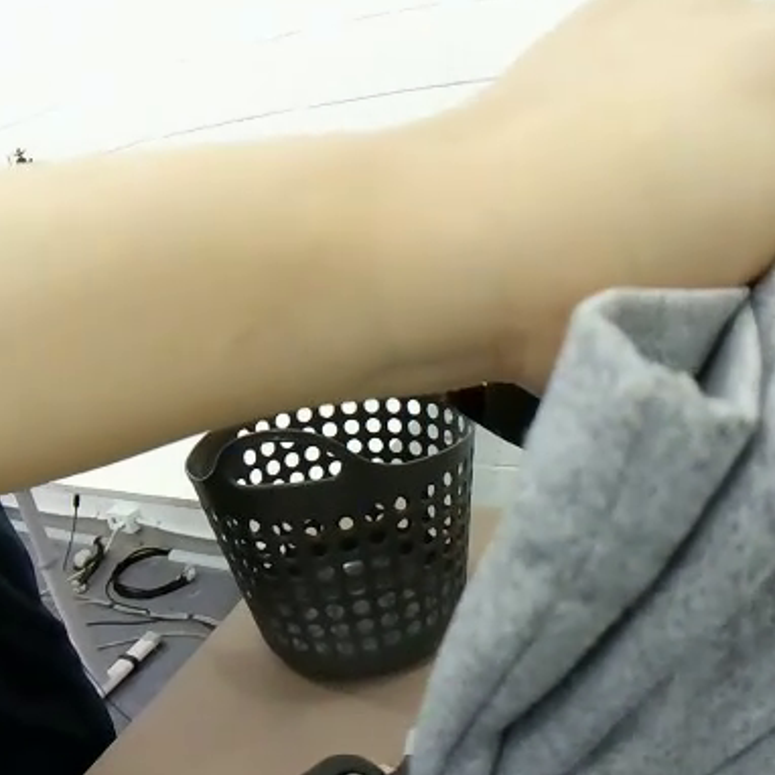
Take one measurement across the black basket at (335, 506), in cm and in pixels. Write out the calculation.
True span ≈ 20.0 cm
Edge pixels: (224, 553), (468, 528)
Span in pixels = √((468 − 224)² + (553 − 528)²) = 245 px
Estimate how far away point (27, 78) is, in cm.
193.8
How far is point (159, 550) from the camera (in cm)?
235.5
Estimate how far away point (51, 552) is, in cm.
171.0
